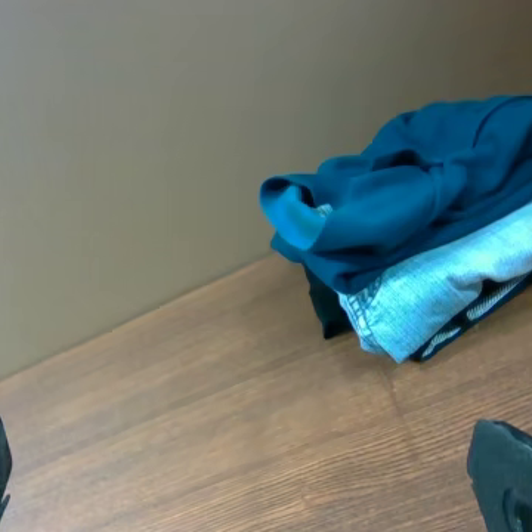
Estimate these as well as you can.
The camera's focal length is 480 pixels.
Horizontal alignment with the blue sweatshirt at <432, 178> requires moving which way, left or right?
Right.
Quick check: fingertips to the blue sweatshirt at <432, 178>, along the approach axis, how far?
29.2 centimeters.
